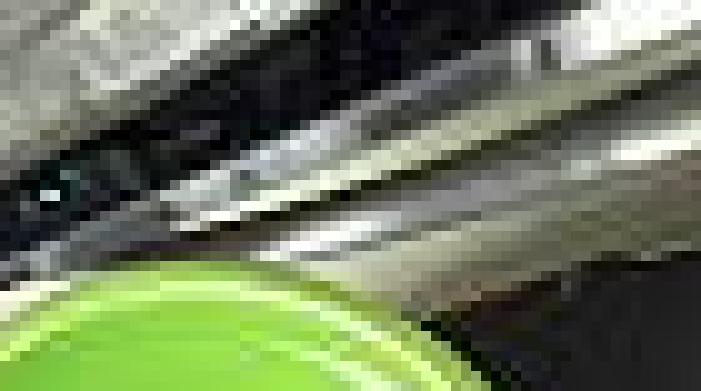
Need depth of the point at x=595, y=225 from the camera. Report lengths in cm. 91.0
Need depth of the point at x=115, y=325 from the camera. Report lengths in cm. 19.8
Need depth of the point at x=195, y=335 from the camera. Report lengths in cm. 19.8
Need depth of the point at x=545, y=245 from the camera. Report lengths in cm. 95.0
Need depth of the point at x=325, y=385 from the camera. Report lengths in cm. 19.8
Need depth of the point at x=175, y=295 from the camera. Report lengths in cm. 19.2
